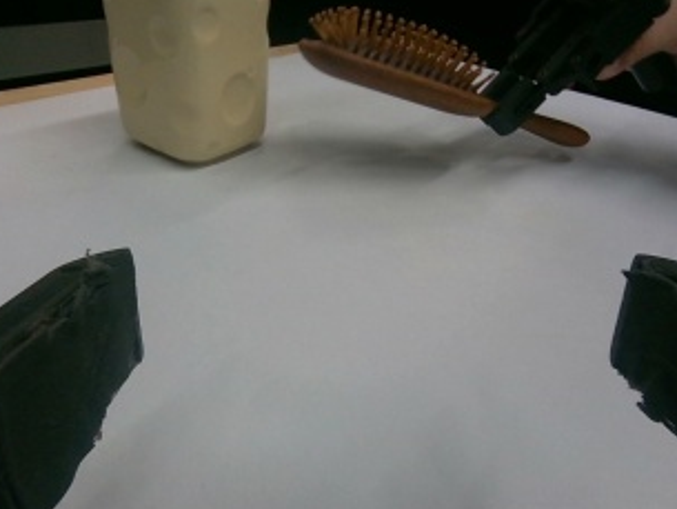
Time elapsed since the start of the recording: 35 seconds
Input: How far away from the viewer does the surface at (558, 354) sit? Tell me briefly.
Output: The camera is 214mm from the surface at (558, 354).
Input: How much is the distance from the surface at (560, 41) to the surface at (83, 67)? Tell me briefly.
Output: They're about 1766mm apart.
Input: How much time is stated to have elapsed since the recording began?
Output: 35 seconds
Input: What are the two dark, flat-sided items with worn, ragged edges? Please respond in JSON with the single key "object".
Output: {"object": "gripper fingers"}
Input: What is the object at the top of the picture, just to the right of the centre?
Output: A wooden hairbrush
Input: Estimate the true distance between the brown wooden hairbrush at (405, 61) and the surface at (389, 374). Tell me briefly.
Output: I get 205mm.
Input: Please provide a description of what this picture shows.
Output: A wooden hairbrush is held by a black gripper above a white surface, beside a cream-coloured object with round dents, while two dark gripper fingers are visible at the left and right edges.
